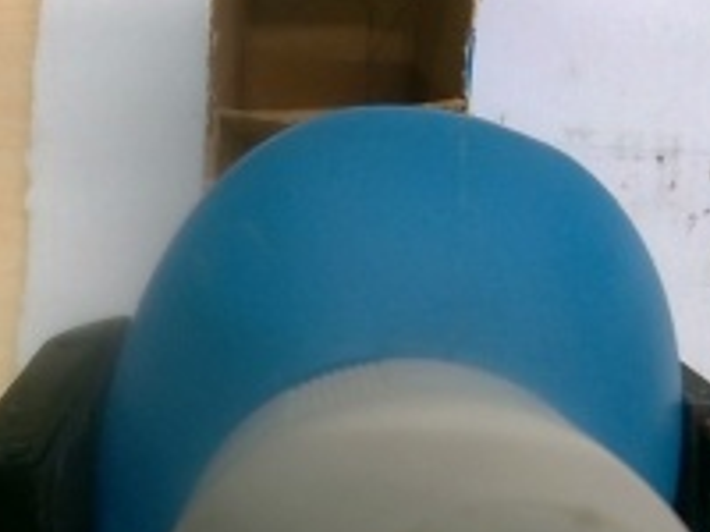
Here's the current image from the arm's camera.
point (x=186, y=147) or point (x=459, y=8) nearer to camera Answer: point (x=459, y=8)
Compute the norm of the vector from point (x=186, y=147) to point (x=690, y=76). Answer: 0.296 meters
Distance of point (x=587, y=118) from the lens? Answer: 0.473 meters
Please compute the straight-line distance between point (x=704, y=363) and point (x=594, y=90). Answer: 0.176 meters
